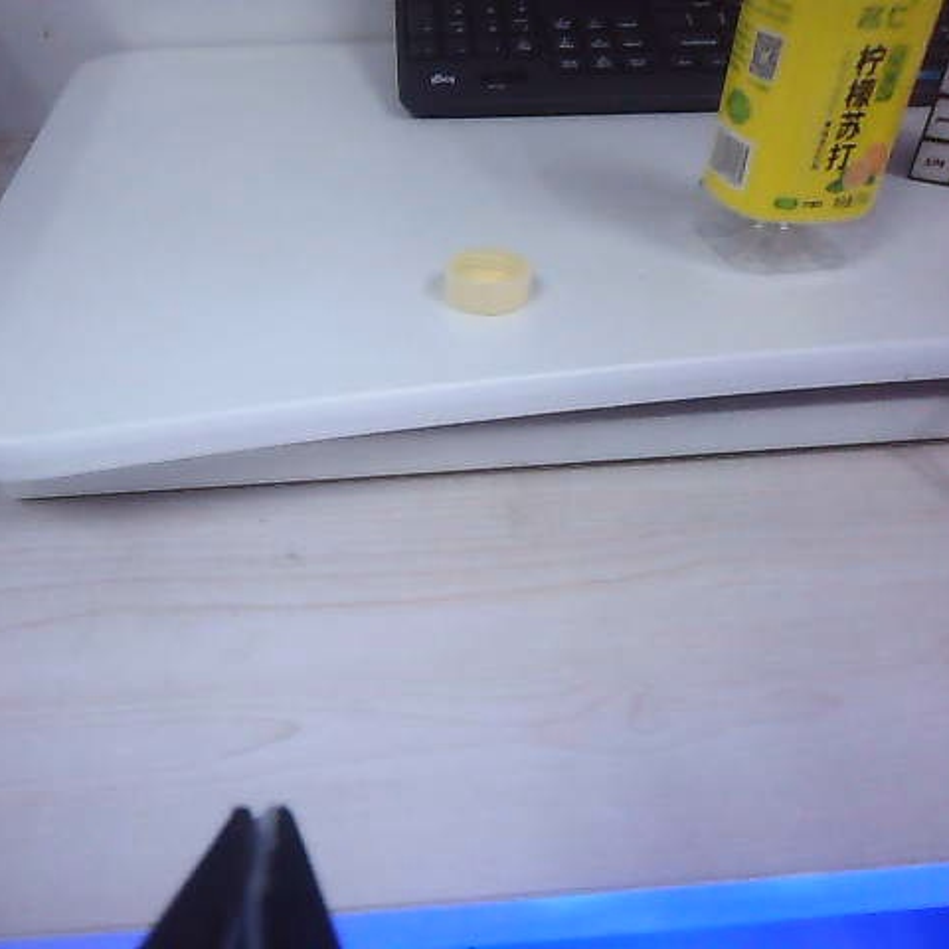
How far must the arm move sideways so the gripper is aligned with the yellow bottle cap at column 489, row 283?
Approximately 2.3 inches to the right.
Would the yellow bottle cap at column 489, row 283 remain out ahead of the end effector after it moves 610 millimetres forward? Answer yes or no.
No
